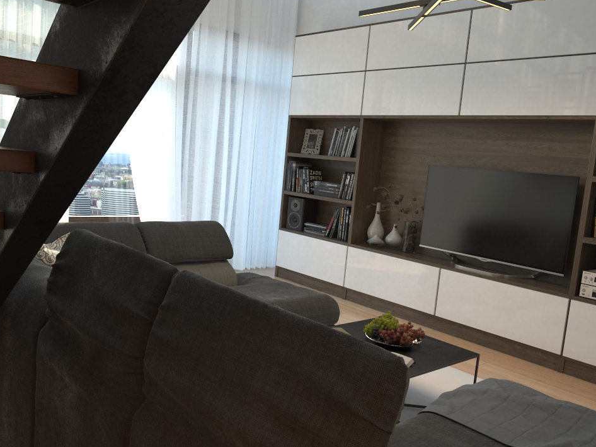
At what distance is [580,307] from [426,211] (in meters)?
1.48

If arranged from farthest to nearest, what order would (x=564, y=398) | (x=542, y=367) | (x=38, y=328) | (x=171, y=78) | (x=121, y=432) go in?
1. (x=171, y=78)
2. (x=542, y=367)
3. (x=564, y=398)
4. (x=38, y=328)
5. (x=121, y=432)

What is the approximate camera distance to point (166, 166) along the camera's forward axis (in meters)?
5.19

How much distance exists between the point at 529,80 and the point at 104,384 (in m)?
3.54

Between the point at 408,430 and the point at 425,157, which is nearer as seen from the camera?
the point at 408,430

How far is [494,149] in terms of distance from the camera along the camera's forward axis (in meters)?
4.42

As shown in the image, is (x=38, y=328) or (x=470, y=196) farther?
(x=470, y=196)

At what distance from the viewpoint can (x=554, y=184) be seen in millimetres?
3939

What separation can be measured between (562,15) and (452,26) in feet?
2.76

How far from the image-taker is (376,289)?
16.1 feet

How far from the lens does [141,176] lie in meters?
4.98

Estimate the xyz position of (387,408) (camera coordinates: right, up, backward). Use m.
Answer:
(0.12, -0.26, -0.78)

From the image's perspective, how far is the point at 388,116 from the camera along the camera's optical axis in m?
4.81

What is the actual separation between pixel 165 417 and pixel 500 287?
3357 mm

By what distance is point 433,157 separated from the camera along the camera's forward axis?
15.9ft

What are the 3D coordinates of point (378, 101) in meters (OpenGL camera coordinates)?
(0.70, 1.06, -4.86)

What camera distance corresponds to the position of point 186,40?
17.0ft

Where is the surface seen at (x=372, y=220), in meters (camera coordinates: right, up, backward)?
(0.70, 0.02, -5.30)

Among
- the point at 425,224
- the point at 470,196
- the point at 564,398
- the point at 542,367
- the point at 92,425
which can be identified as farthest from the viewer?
the point at 425,224

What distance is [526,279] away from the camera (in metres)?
4.13

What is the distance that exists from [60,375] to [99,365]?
0.70 ft

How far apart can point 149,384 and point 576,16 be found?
3643mm

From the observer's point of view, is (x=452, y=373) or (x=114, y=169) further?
(x=114, y=169)
